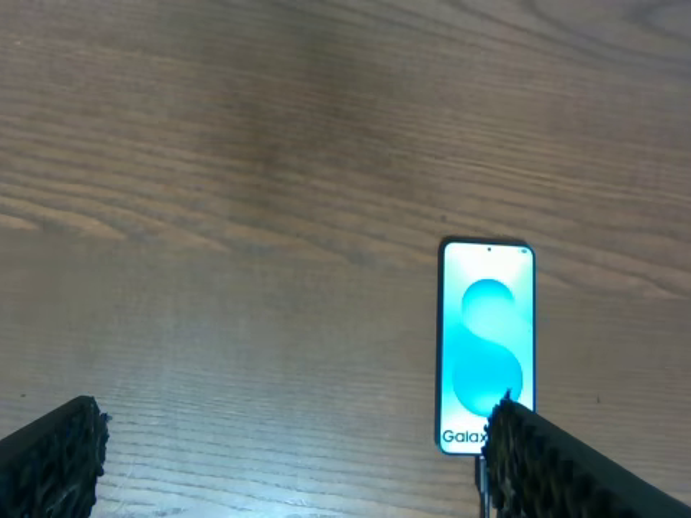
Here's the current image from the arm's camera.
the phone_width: 7.5 cm.
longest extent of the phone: 15.0 cm.
